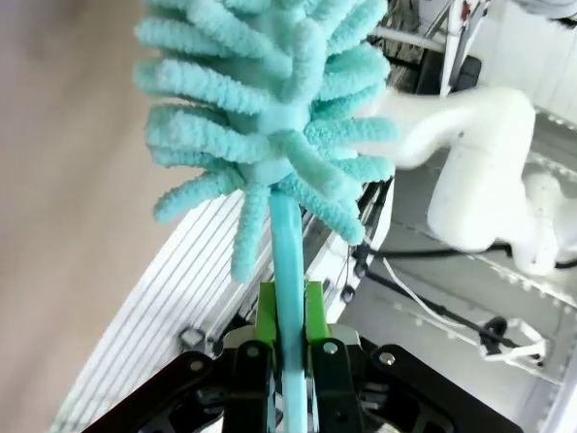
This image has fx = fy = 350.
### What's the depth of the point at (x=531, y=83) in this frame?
266.8 centimeters

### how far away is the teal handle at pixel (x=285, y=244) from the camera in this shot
11.2 centimeters

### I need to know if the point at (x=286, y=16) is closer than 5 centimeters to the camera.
no

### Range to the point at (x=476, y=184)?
41.5 centimeters

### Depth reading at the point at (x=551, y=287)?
217.1 centimeters

